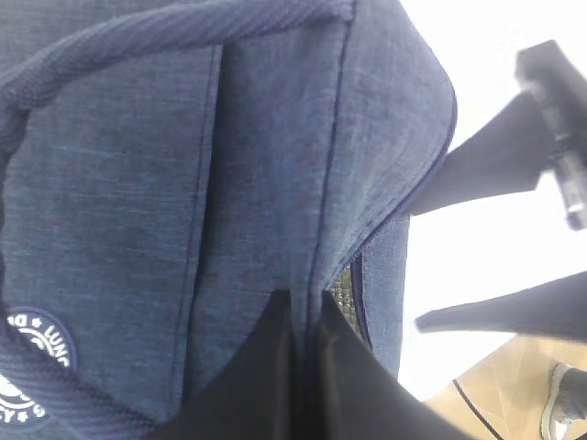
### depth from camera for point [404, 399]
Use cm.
Estimated at 7.1 cm.

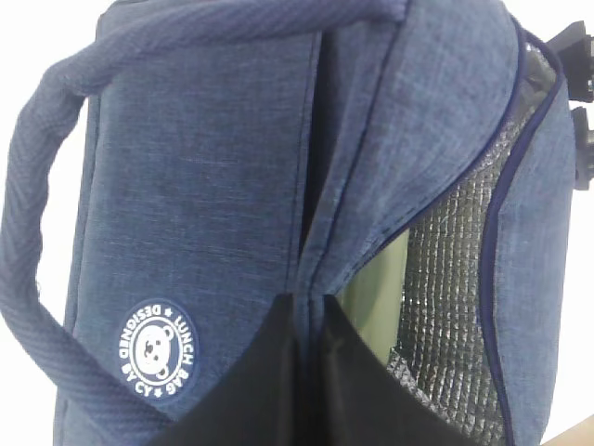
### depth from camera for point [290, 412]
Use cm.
Estimated at 7.1 cm.

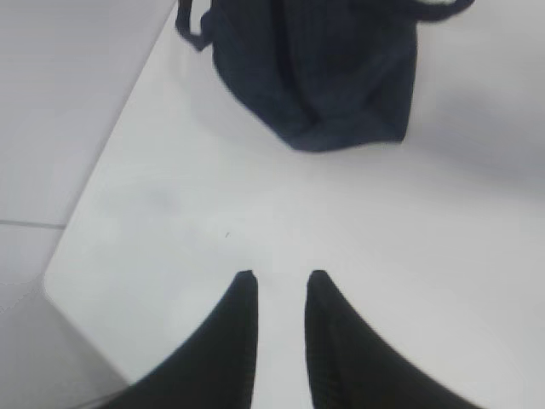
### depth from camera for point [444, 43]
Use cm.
Estimated at 43.3 cm.

